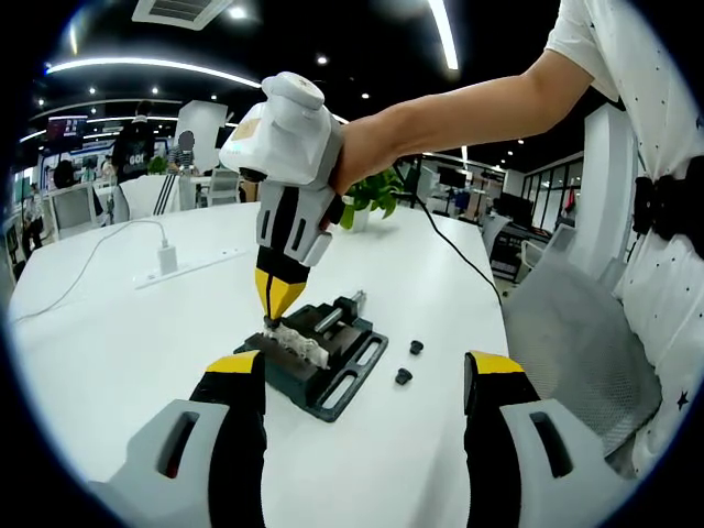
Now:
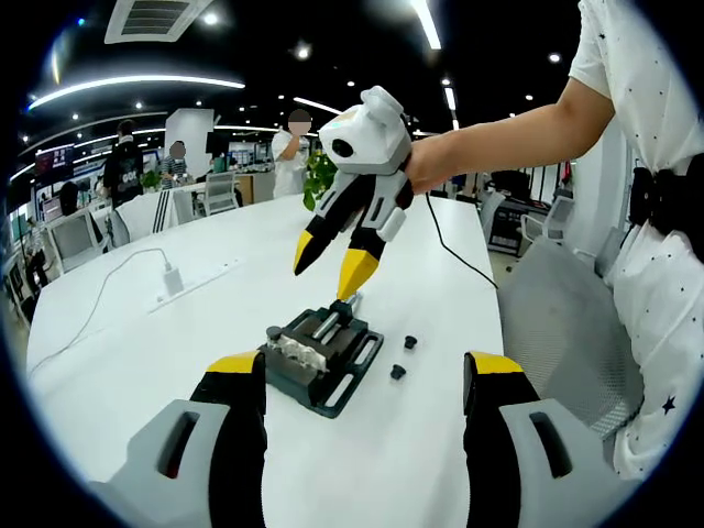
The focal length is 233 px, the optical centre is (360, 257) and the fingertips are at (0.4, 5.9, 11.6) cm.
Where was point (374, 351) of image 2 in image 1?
[378, 353]
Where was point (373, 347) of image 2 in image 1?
[377, 349]
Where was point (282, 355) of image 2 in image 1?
[278, 346]
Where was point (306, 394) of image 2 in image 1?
[302, 391]
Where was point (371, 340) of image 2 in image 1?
[375, 342]
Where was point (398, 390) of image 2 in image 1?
[402, 394]
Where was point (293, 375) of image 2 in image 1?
[289, 369]
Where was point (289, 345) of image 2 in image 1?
[288, 336]
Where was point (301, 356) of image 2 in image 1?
[301, 349]
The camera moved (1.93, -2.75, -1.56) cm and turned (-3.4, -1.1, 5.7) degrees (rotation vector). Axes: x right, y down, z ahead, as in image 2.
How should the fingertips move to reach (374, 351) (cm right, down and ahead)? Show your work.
In image 1: (378, 353)
Lens distortion: small
Corrected for the turn = (378, 353) rotated by (3.4, 1.1, -5.7) degrees = (391, 335)
Disparity in x = 391 - 374 = 17 px
Pixels from centre = 391 - 360 = 31 px
Depth = (focal length · move right - pixels from centre · move ahead) / disparity = (233 · 1.93 - 31 · (-1.56)) / 17 = (449.69 - (-48.36)) / 17 = 498.05 / 17 = 29.3 cm
Right of the camera ≈ 1.9 cm
Down from the camera ≈ 12.6 cm
Offset = (right, down, depth) - fingertips = (1.9, 12.6, 29.3) - (0.4, 5.9, 11.6) = (1.5, 6.7, 17.7) cm
If I closed now, would that point be between the fingertips? no
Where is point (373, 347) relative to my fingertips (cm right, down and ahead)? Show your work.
In image 1: (377, 349)
Lens distortion: small
Corrected for the turn = (377, 349) rotated by (3.4, 1.1, -5.7) degrees = (389, 331)
Disparity in x = 389 - 373 = 16 px
Pixels from centre = 389 - 360 = 29 px
Depth = (focal length · move right - pixels from centre · move ahead) / disparity = (233 · 1.93 - 29 · (-1.56)) / 16 = (449.69 - (-45.24)) / 16 = 494.93 / 16 = 30.9 cm
Right of the camera ≈ 1.8 cm
Down from the camera ≈ 12.6 cm
Offset = (right, down, depth) - fingertips = (1.8, 12.6, 30.9) - (0.4, 5.9, 11.6) = (1.4, 6.7, 19.3) cm
If I closed now, would that point be between the fingertips? no
